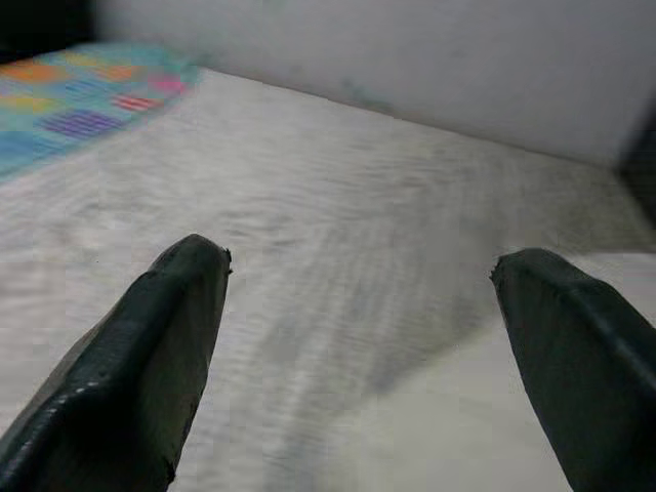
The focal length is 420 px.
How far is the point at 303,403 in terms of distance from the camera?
0.453 metres

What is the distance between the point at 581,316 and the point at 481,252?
2.360 feet

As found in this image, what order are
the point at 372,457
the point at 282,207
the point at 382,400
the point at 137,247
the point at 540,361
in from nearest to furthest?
the point at 540,361
the point at 372,457
the point at 382,400
the point at 137,247
the point at 282,207

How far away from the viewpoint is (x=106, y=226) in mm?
648

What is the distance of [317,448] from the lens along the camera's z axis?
0.416 meters

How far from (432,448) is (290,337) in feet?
0.787

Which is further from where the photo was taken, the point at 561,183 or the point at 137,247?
the point at 561,183

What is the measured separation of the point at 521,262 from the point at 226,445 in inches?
15.44

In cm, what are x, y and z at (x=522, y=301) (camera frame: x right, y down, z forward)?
(4.3, 1.3, 9.2)

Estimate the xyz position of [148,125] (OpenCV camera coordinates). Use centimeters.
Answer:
(-41.4, -26.5, 96.7)

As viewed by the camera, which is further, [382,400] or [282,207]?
[282,207]

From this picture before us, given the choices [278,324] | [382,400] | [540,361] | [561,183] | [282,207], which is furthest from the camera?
[561,183]

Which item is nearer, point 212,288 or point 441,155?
point 212,288

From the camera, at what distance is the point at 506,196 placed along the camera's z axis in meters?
0.943

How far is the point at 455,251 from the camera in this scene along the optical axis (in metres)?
0.742

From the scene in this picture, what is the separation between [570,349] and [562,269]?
0.017 m

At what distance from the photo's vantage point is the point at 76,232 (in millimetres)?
627

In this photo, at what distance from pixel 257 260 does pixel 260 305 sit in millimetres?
95

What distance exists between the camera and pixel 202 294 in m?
0.082

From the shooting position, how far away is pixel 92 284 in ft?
1.792

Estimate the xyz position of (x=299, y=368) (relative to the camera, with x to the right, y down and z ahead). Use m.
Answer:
(-0.033, 0.148, 0.488)

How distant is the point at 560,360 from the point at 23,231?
2.380 ft

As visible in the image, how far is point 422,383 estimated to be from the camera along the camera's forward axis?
15.50 inches
